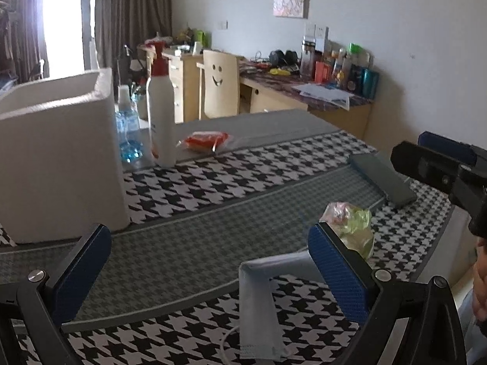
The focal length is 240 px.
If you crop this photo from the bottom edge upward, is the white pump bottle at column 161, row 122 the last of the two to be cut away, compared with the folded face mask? Yes.
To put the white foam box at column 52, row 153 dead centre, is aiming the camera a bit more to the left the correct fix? Yes.
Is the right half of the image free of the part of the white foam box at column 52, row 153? Yes.
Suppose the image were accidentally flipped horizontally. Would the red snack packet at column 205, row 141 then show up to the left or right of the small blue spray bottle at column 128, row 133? Left.
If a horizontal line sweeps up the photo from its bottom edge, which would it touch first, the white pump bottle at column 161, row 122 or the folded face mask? The folded face mask.
